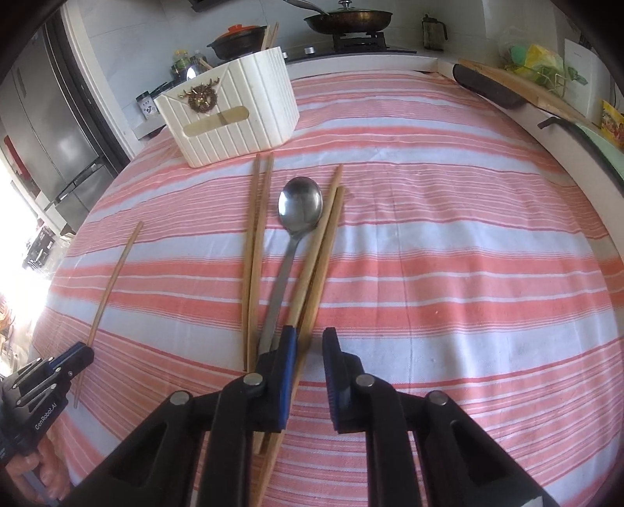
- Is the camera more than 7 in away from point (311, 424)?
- No.
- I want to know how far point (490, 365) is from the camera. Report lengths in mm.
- Roughly 94 mm.
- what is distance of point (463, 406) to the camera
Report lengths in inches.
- Roughly 3.4 in.
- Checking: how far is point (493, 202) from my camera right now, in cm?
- Roughly 15.1 cm.
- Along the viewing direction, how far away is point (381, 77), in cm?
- Roughly 40.8 cm.
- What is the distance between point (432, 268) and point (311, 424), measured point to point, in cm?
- Roughly 11.3 cm.
